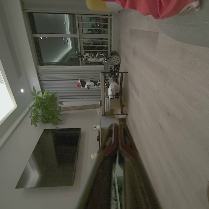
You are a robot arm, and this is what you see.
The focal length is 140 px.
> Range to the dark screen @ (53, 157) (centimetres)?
Estimated at 251.7 cm.
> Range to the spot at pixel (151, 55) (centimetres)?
Estimated at 131.1 cm.
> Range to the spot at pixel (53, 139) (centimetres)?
Estimated at 289.4 cm.
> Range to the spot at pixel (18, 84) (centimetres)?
Estimated at 385.0 cm.
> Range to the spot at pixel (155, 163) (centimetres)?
Estimated at 131.4 cm.
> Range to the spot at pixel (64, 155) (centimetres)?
Estimated at 253.6 cm.
